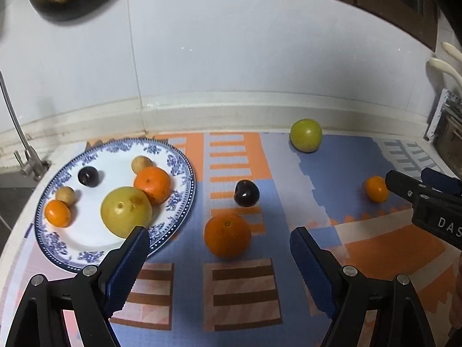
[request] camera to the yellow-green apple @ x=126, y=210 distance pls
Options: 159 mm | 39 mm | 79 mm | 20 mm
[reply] 159 mm
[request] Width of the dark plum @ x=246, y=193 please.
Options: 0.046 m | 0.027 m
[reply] 0.027 m
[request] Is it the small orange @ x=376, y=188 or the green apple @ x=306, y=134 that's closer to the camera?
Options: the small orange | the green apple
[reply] the small orange
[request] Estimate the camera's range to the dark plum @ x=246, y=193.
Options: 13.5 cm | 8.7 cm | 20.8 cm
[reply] 20.8 cm
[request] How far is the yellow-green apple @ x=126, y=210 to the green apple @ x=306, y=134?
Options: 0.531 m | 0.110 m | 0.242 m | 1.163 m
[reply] 0.242 m
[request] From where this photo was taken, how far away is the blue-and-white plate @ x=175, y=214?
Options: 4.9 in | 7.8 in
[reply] 7.8 in
